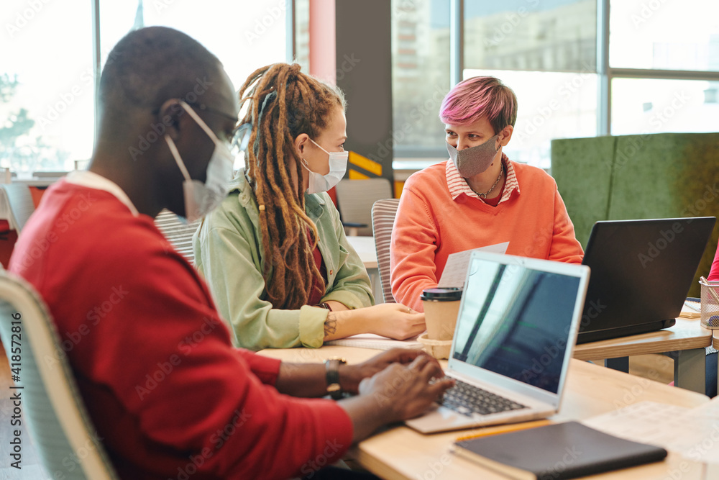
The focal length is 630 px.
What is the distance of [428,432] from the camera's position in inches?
33.3

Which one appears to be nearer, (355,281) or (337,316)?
(337,316)

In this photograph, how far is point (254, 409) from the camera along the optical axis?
2.46 ft

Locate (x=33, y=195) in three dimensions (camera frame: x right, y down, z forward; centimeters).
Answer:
(-223, -30, 430)

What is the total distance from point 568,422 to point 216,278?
0.80 meters

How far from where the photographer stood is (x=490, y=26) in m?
6.68

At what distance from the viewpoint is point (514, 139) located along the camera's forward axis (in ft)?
22.3

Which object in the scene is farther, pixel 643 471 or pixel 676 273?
pixel 676 273

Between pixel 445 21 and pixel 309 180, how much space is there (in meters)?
5.40

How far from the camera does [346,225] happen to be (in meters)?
4.75

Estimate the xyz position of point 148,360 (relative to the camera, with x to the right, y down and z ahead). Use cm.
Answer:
(-23, 13, 69)

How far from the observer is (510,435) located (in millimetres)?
811

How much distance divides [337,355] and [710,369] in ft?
3.82

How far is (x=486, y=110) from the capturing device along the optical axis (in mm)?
1925

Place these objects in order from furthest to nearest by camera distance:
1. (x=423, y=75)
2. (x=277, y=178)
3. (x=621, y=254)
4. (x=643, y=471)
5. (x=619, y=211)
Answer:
(x=423, y=75), (x=619, y=211), (x=277, y=178), (x=621, y=254), (x=643, y=471)

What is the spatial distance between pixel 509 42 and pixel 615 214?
3.27m

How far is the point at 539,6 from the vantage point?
6.95 meters

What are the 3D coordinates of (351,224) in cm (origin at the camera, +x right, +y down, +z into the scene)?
(-6, -12, 466)

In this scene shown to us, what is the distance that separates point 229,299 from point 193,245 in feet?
0.89

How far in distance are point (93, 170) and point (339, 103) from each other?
0.90 metres

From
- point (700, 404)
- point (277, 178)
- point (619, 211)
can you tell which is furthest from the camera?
point (619, 211)

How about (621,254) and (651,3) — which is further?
(651,3)

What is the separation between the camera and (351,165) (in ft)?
18.6
